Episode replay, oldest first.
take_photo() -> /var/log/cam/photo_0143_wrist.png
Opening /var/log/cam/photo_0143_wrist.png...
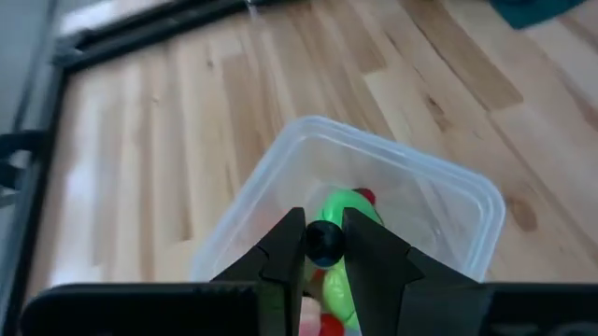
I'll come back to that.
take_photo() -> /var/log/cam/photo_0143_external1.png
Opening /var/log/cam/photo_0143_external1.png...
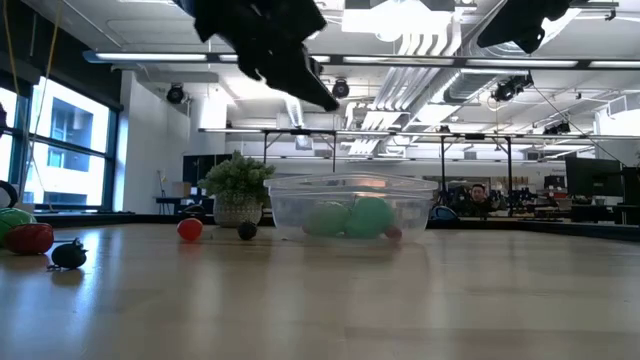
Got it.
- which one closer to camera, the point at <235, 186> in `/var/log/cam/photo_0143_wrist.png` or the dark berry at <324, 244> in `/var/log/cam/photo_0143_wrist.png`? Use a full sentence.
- From the camera's viewpoint, the closer of the point at <235, 186> in `/var/log/cam/photo_0143_wrist.png` and the dark berry at <324, 244> in `/var/log/cam/photo_0143_wrist.png` is the dark berry at <324, 244> in `/var/log/cam/photo_0143_wrist.png`.
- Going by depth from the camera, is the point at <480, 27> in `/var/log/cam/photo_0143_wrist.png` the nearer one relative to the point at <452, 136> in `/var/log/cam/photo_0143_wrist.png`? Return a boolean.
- false
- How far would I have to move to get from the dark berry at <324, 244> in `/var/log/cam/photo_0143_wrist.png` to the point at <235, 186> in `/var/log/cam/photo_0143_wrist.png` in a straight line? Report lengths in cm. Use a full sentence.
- In the real scene, the dark berry at <324, 244> in `/var/log/cam/photo_0143_wrist.png` and the point at <235, 186> in `/var/log/cam/photo_0143_wrist.png` are separated by 23.0 centimeters, point to point.
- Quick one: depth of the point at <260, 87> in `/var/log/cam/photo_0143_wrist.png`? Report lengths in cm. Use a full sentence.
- From where the picture was taken, the point at <260, 87> in `/var/log/cam/photo_0143_wrist.png` is about 37.5 centimeters away.
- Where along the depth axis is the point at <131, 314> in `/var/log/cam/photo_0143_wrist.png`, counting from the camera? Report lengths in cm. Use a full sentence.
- The depth of the point at <131, 314> in `/var/log/cam/photo_0143_wrist.png` is 3.5 centimeters.
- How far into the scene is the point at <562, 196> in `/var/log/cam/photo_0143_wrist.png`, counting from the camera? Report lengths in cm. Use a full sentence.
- From where the picture was taken, the point at <562, 196> in `/var/log/cam/photo_0143_wrist.png` is about 24.9 centimeters away.
